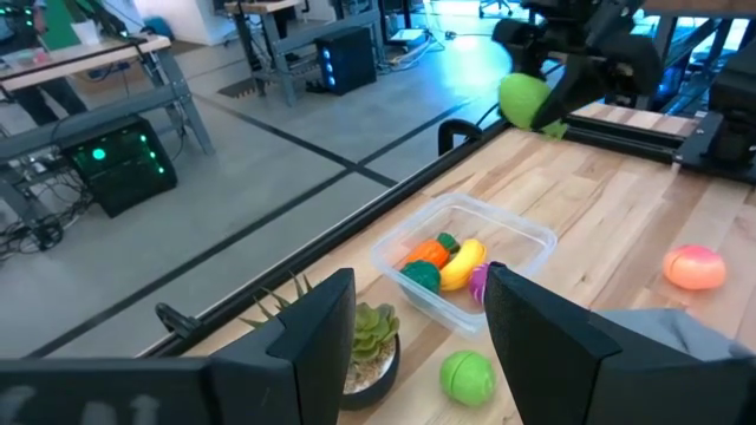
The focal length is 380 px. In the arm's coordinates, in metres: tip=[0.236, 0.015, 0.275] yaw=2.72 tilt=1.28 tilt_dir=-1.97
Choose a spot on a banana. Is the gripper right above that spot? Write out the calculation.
Banana: pixel (468, 259)
Spot straight below the gripper: below the picture
Error right in the picture ≈ 0.076 m
Error up in the picture ≈ 0.275 m
Picture right, in the arm's axes = (cos(yaw), sin(yaw)) = (cos(2.72), sin(2.72)) = (-0.912, 0.409)
Picture up, in the arm's axes = (-sin(yaw), cos(yaw)) = (-0.409, -0.912)
Move = error right · picture right + error up · picture up = 0.076 · (-0.912, 0.409) + 0.275 · (-0.409, -0.912) = (-0.182, -0.220) m
New position = tip + move = (0.236, 0.015) + (-0.182, -0.220) = (0.054, -0.205) m
Length of the move = √((-0.182)² + (-0.220)²) = 0.286 m
Lined up (within 0.02 m)? 0.286 ≥ 0.02, so no
